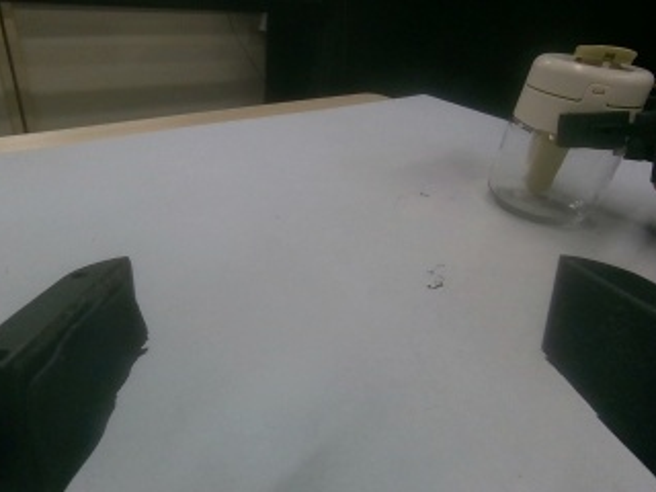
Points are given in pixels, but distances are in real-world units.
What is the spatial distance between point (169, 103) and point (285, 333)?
1.604 meters

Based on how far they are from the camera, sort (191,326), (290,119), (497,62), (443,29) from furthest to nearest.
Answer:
(443,29) > (497,62) > (290,119) > (191,326)

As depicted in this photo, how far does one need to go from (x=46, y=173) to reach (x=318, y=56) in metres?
1.391

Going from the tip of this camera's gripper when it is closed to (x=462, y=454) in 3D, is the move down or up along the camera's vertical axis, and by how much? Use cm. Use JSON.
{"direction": "down", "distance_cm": 7.4}

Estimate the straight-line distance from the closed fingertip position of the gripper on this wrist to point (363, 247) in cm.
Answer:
18.3

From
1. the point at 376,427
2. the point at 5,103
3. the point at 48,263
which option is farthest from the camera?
the point at 5,103

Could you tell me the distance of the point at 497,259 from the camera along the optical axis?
1.010 ft

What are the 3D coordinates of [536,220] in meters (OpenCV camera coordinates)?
(0.166, -0.021, 0.369)

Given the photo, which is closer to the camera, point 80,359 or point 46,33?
point 80,359

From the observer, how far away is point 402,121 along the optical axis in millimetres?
559

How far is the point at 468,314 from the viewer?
0.828ft

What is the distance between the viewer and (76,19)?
127.9 cm

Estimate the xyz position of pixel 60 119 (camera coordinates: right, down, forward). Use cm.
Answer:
(-86.0, -40.5, 136.6)

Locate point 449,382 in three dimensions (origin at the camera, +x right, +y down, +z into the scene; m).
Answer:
(0.055, 0.062, 0.207)

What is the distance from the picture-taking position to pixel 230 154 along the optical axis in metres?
0.393

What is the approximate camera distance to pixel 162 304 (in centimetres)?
22.0

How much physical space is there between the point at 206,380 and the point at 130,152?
0.255m

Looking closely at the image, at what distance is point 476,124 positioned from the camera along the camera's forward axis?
595 millimetres

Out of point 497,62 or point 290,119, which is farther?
point 497,62

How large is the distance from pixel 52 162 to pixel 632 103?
16.48 inches

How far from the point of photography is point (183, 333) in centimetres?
20.6

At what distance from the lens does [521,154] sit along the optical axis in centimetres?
35.3

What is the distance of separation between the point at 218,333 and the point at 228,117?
0.409 m

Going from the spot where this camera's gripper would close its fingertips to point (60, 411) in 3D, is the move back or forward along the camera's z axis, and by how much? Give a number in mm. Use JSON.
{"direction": "back", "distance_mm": 52}

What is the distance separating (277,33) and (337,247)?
1.598 m

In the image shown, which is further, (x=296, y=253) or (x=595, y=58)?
(x=595, y=58)

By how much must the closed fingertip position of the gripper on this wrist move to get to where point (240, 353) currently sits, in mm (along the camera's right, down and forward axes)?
(-42, 42, 87)
